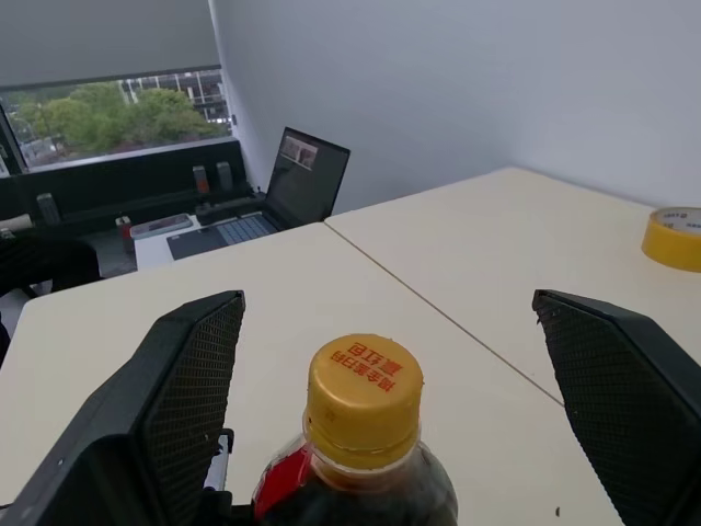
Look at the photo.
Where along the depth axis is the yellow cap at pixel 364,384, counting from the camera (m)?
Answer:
0.089
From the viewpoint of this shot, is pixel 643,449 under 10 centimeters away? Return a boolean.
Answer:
True
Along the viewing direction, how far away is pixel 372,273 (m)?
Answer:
0.536
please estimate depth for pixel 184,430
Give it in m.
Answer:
0.068
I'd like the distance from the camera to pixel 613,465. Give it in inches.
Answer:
2.9
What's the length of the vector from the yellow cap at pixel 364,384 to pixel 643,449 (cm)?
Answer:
4.8
